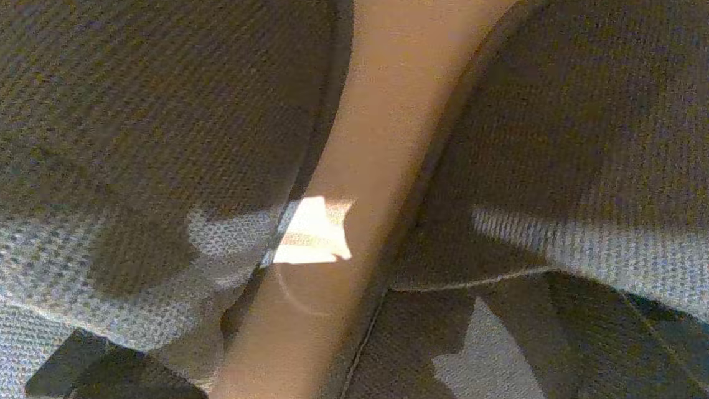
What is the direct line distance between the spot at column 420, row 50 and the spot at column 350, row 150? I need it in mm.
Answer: 41 millimetres
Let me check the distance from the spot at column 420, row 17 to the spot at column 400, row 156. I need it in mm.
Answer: 45 millimetres
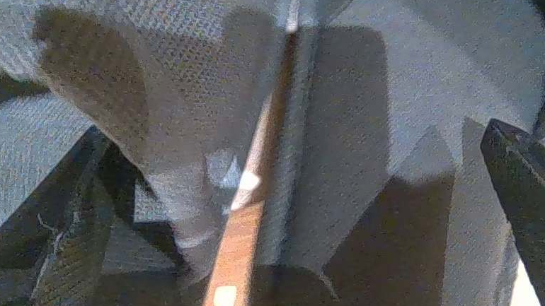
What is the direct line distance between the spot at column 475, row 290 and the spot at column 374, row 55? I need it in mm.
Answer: 80 millimetres
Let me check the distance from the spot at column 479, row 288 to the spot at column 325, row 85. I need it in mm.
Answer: 79 millimetres
